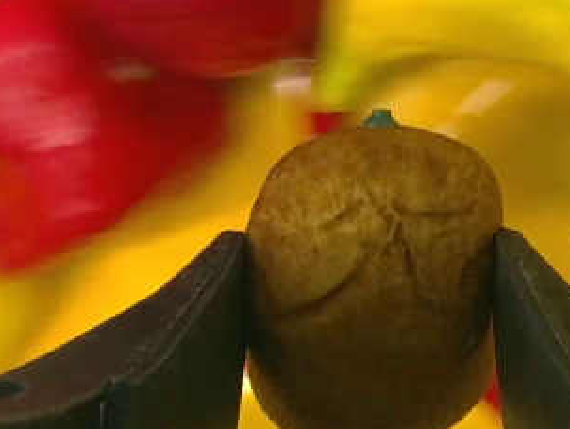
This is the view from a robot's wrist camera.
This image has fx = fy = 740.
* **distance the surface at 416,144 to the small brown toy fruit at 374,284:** 1.1in.
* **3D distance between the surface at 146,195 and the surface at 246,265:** 2.9in.
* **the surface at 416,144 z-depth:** 5.3in.
